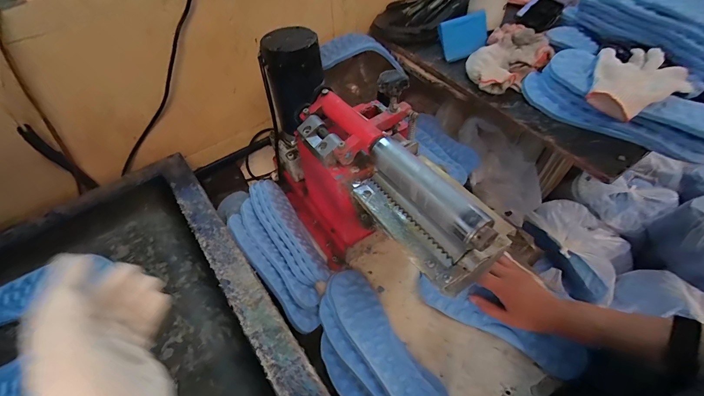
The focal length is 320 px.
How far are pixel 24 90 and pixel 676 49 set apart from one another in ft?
3.14

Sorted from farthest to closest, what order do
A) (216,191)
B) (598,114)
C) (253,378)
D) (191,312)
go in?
(216,191) → (598,114) → (191,312) → (253,378)

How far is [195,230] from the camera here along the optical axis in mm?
491

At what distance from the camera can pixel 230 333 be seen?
413 mm

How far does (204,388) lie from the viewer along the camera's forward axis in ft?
1.16

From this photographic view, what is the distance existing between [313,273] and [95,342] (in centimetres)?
29.9

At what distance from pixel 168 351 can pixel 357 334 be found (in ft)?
0.77

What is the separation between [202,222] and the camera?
0.50 metres

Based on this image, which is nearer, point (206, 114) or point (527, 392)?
point (527, 392)

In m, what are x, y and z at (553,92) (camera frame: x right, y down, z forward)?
(0.330, -0.172, 0.523)

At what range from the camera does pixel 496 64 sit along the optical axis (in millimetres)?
559

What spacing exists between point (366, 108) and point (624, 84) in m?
0.37

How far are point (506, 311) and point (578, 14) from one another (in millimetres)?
594

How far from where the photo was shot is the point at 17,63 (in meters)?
0.41

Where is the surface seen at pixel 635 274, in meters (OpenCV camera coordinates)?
(0.709, 0.192, 0.799)

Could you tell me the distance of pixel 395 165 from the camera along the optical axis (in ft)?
1.22

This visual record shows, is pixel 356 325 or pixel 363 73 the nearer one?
pixel 356 325

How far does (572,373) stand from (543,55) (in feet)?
1.68

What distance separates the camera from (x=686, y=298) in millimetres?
707

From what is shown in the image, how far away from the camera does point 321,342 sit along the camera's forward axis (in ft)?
1.57

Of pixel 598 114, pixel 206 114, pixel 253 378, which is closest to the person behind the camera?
pixel 253 378

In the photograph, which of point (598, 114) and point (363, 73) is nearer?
point (598, 114)

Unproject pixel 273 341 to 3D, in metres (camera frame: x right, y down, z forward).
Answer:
(-0.093, 0.172, 0.383)
